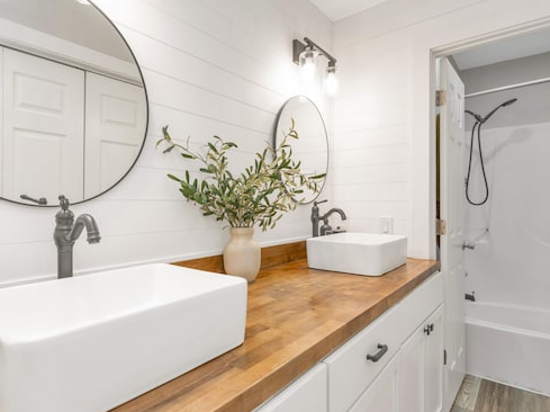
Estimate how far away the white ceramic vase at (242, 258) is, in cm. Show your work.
Opposite edges: (249, 227), (249, 282)
True size ≈ 20.1 cm
Apparent size = 282 - 227 = 55 px
Focal length ≈ 350 px
Depth = focal length * true size / apparent size = 350 * 20.1 / 55 = 127.9 cm
